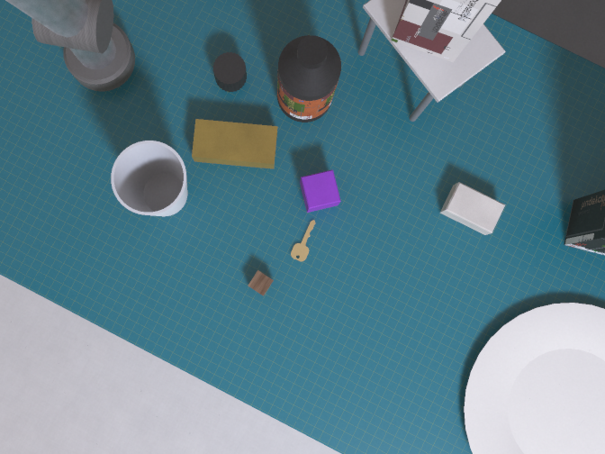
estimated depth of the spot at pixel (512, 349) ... 0.805 m
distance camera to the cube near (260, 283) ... 0.789 m
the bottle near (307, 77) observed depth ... 0.708 m
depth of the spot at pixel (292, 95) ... 0.739 m
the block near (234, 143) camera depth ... 0.795 m
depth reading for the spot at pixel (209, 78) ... 0.832 m
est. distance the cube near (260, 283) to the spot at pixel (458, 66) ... 0.317 m
